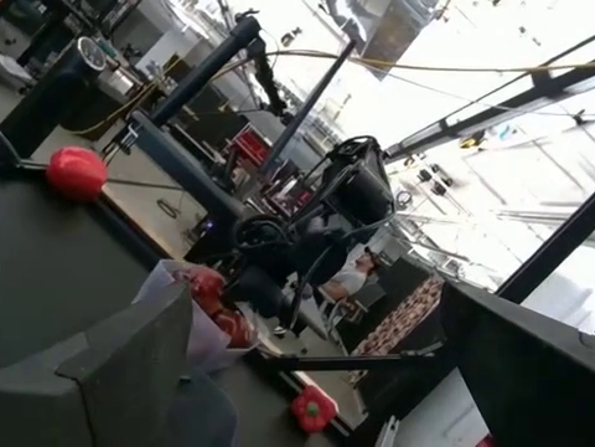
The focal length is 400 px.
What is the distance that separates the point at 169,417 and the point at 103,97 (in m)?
3.862

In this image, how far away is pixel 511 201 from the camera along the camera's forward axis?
4.381 metres

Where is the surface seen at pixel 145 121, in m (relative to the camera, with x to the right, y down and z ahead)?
(-0.400, -0.268, 1.038)

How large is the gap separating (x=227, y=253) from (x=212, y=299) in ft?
1.464

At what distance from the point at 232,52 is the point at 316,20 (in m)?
3.520

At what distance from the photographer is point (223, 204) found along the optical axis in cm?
104.0

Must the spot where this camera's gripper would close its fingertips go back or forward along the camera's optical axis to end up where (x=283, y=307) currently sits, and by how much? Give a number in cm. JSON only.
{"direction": "forward", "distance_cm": 36.8}

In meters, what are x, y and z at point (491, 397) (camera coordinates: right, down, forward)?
(0.041, 0.037, 0.086)

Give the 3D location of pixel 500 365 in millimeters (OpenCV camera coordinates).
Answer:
(41, 29, 83)

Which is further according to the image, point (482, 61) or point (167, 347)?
point (482, 61)

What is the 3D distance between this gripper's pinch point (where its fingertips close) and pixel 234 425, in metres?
0.290

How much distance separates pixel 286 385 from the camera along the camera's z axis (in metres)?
0.732

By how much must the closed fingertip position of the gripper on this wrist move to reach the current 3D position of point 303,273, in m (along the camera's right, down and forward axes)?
(0.000, 0.038, 0.355)

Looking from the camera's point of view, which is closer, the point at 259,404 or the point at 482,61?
the point at 259,404

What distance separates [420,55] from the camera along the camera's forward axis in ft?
12.726

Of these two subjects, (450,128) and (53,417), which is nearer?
(53,417)

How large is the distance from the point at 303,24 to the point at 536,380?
4.539m

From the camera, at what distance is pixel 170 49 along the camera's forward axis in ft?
13.385

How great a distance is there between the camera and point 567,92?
3.158 meters

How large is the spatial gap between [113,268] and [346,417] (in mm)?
527

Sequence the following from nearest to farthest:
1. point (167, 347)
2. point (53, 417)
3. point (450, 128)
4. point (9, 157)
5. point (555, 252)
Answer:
point (53, 417) < point (167, 347) < point (9, 157) < point (555, 252) < point (450, 128)

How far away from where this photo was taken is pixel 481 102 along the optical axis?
3.737 m

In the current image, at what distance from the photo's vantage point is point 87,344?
67 millimetres

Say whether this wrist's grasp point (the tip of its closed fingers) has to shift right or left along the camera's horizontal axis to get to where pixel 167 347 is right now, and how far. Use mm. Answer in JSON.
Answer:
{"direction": "left", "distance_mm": 34}

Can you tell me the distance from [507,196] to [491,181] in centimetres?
22.8

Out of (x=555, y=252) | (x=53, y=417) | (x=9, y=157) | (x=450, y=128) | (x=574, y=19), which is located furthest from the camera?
(x=450, y=128)

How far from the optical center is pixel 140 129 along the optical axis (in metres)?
1.037
